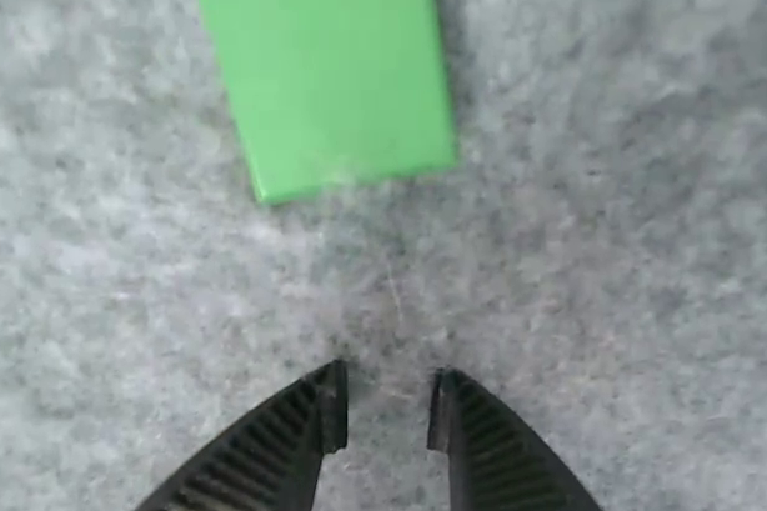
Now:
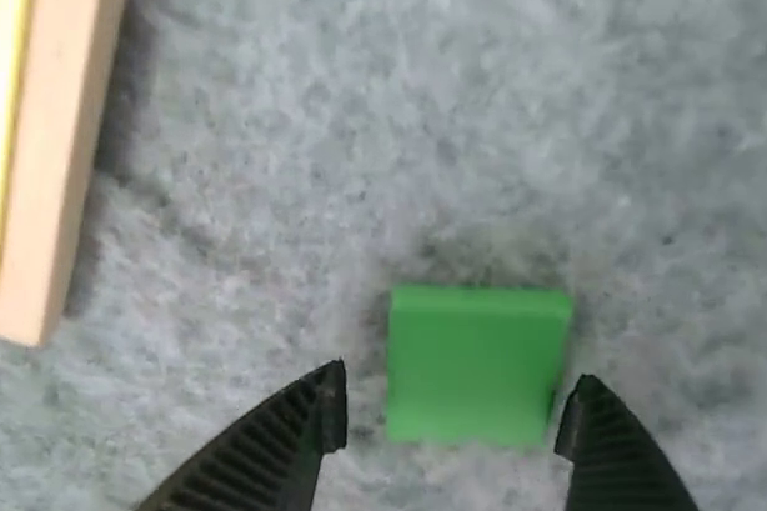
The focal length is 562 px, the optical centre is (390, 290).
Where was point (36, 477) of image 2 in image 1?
out of view
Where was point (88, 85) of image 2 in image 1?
out of view
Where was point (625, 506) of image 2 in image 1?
on the gripper
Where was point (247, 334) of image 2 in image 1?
[91, 109]
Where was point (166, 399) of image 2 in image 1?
[43, 241]
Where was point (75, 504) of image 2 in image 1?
[10, 433]
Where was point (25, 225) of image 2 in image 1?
out of view
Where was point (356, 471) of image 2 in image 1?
[296, 266]
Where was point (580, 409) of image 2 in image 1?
on the gripper
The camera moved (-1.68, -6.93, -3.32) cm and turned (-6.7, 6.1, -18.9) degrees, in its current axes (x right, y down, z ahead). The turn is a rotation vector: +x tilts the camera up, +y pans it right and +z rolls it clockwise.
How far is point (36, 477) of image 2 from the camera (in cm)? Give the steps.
Match in image 1: out of view, so can't triangulate
Estimated depth ≈ 14.4 cm
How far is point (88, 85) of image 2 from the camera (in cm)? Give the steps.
Match in image 1: out of view, so can't triangulate
Estimated depth ≈ 9.1 cm
